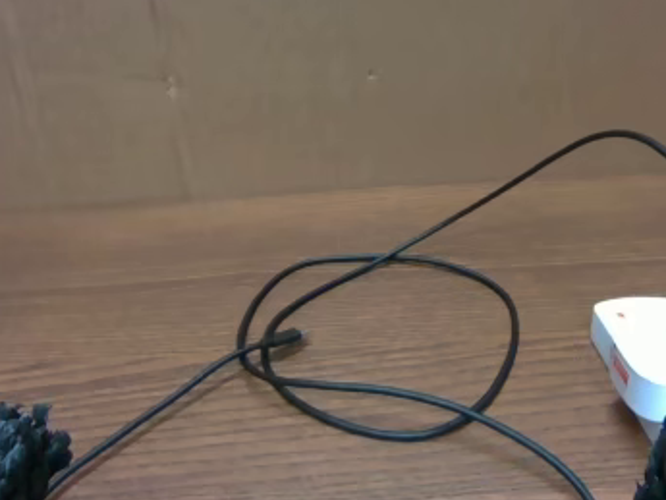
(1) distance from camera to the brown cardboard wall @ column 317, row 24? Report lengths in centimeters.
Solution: 56.1 cm
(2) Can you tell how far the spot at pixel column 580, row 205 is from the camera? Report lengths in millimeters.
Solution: 559 mm
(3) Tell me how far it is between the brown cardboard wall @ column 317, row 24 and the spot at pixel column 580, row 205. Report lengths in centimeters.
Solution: 29.0 cm
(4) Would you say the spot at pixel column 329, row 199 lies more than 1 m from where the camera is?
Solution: No
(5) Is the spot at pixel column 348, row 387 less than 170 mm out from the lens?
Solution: No
